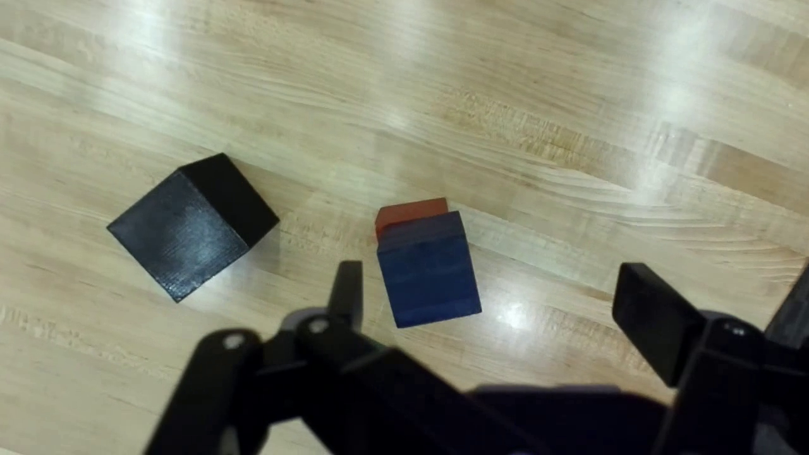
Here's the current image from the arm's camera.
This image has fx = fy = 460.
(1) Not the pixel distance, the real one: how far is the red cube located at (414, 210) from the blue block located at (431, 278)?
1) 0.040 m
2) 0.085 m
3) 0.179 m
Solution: 2) 0.085 m
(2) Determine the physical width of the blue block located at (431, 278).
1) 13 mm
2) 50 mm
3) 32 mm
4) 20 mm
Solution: 2) 50 mm
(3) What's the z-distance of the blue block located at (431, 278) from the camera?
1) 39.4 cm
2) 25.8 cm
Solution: 2) 25.8 cm
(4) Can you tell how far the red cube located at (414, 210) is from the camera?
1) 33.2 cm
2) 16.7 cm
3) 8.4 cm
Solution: 1) 33.2 cm
